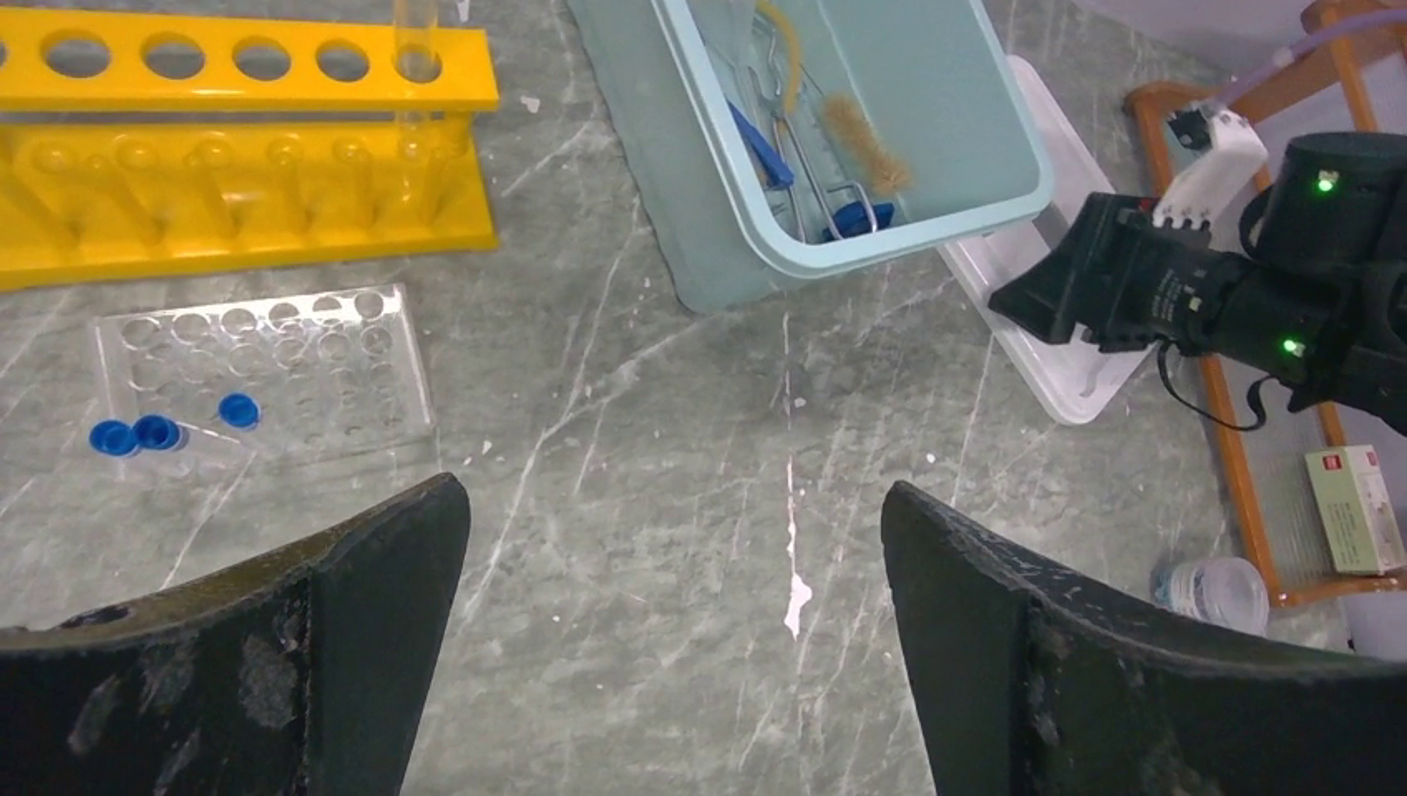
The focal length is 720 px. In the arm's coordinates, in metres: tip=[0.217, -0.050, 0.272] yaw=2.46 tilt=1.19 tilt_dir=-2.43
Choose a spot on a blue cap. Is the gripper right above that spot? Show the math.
Blue cap: at (236, 405)
Spot straight below the gripper: (490, 552)
Error right in the image ≈ -0.114 m
Error up in the image ≈ 0.049 m
Image right, in the arm's axes = (cos(yaw), sin(yaw)) = (cos(2.46), sin(2.46)) = (-0.777, 0.630)
Image up, in the arm's axes = (-sin(yaw), cos(yaw)) = (-0.630, -0.777)
Move = error right × image right + error up × image up = -0.114 × (-0.777, 0.630) + 0.049 × (-0.630, -0.777) = (0.058, -0.110) m
New position = tip + move = (0.217, -0.050) + (0.058, -0.110) = (0.275, -0.160) m
Length of the move = √(0.058² + (-0.110)²) = 0.124 m
Lined up (within 0.02 m)? 0.124 ≥ 0.02, so no
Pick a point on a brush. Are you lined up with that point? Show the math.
Brush: at (881, 165)
Spot straight below the gripper: (490, 552)
Error right in the image ≈ 0.229 m
Error up in the image ≈ 0.263 m
Image right, in the arm's axes = (cos(yaw), sin(yaw)) = (cos(2.46), sin(2.46)) = (-0.777, 0.630)
Image up, in the arm's axes = (-sin(yaw), cos(yaw)) = (-0.630, -0.777)
Move = error right × image right + error up × image up = 0.229 × (-0.777, 0.630) + 0.263 × (-0.630, -0.777) = (-0.344, -0.060) m
New position = tip + move = (0.217, -0.050) + (-0.344, -0.060) = (-0.127, -0.110) m
Length of the move = √((-0.344)² + (-0.060)²) = 0.349 m
Lined up (within 0.02 m)? 0.349 ≥ 0.02, so no
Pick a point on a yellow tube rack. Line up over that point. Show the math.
Yellow tube rack: at (163, 194)
Spot straight below the gripper: (490, 552)
Error right in the image ≈ -0.173 m
Error up in the image ≈ 0.166 m
Image right, in the arm's axes = (cos(yaw), sin(yaw)) = (cos(2.46), sin(2.46)) = (-0.777, 0.630)
Image up, in the arm's axes = (-sin(yaw), cos(yaw)) = (-0.630, -0.777)
Move = error right × image right + error up × image up = -0.173 × (-0.777, 0.630) + 0.166 × (-0.630, -0.777) = (0.030, -0.238) m
New position = tip + move = (0.217, -0.050) + (0.030, -0.238) = (0.247, -0.288) m
Length of the move = √(0.030² + (-0.238)²) = 0.240 m
Already lined up (within 0.02 m)? 0.240 ≥ 0.02, so no
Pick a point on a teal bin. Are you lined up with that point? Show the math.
Teal bin: at (906, 53)
Spot straight below the gripper: (490, 552)
Error right in the image ≈ 0.223 m
Error up in the image ≈ 0.322 m
Image right, in the arm's axes = (cos(yaw), sin(yaw)) = (cos(2.46), sin(2.46)) = (-0.777, 0.630)
Image up, in the arm's axes = (-sin(yaw), cos(yaw)) = (-0.630, -0.777)
Move = error right × image right + error up × image up = 0.223 × (-0.777, 0.630) + 0.322 × (-0.630, -0.777) = (-0.376, -0.110) m
New position = tip + move = (0.217, -0.050) + (-0.376, -0.110) = (-0.159, -0.160) m
Length of the move = √((-0.376)² + (-0.110)²) = 0.392 m
Lined up (within 0.02 m)? 0.392 ≥ 0.02, so no
